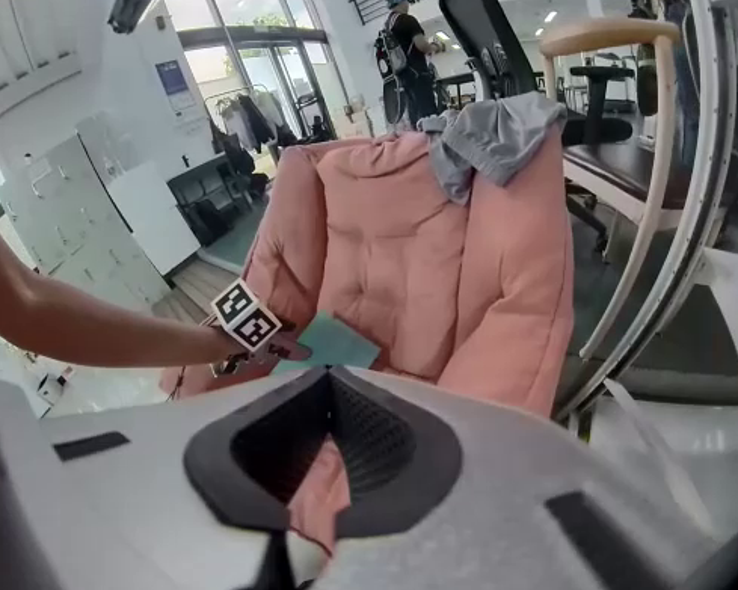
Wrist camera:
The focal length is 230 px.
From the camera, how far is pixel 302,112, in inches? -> 101.3 inches
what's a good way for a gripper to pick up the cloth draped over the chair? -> pinch a loose fold and lift
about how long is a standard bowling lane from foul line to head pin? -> about 18 metres (60 feet)
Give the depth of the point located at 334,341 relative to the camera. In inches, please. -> 20.2 inches
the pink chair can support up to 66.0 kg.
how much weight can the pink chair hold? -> the pink chair can hold up to 66.0 kg.
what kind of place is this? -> it looks like an indoor workspace or lab with big windows and glass doors.
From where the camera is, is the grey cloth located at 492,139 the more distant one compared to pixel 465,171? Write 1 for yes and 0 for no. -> 0
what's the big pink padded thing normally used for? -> sitting and relaxing
